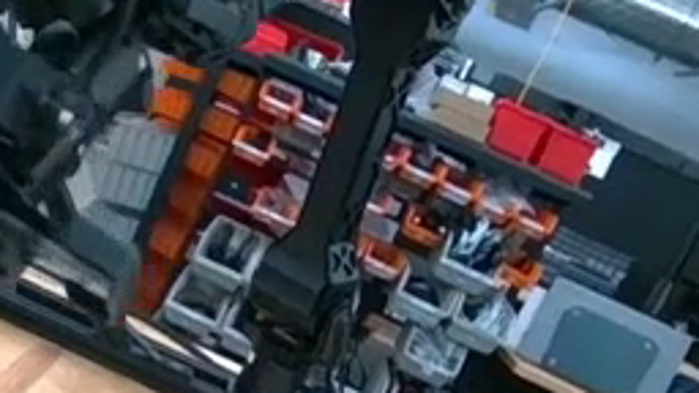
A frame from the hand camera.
Give the depth of the surface at column 143, row 151 relative to the camera. (in feet) 8.4
Estimate the distance between the camera and the surface at column 552, row 233. (in feet) 7.7
From the camera's point of view, which is nearer: the surface at column 517, row 375 or the surface at column 184, row 20? surface at column 184, row 20
